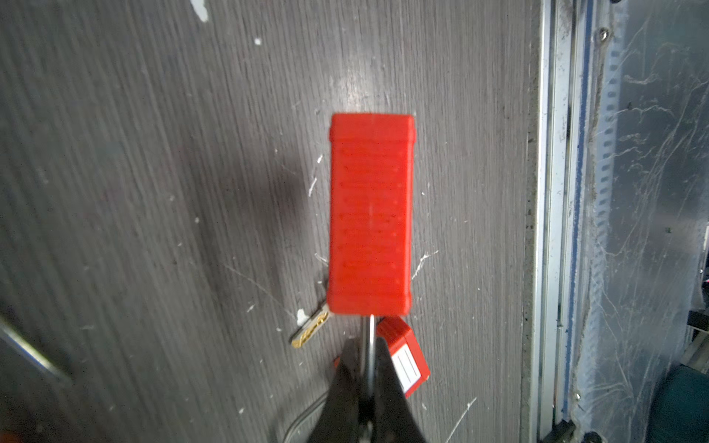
- the spot at 528,428 distance to camera: 10.4 in
- the spot at 630,399 depth value: 15.4 in
- the spot at 415,363 z-depth: 5.7 in
- distance from camera to the spot at 591,373: 12.0 in
- the spot at 543,20 z-depth: 7.3 in
